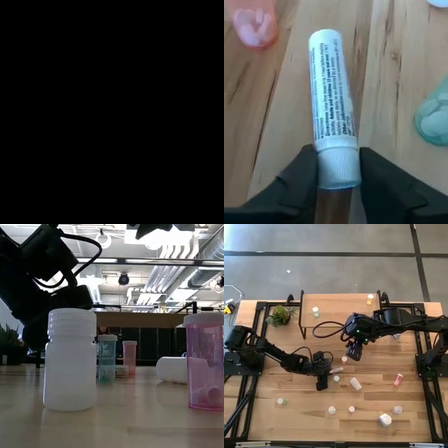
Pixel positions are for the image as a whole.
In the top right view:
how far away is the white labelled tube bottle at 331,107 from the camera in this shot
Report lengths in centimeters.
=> roughly 10.5 cm
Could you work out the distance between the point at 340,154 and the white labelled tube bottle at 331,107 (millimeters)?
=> roughly 20 mm
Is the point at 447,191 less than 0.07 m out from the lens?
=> no
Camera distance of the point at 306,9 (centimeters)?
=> roughly 14.3 cm
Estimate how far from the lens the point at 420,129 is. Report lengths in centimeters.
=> roughly 11.7 cm
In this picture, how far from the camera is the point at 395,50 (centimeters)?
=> roughly 13.5 cm
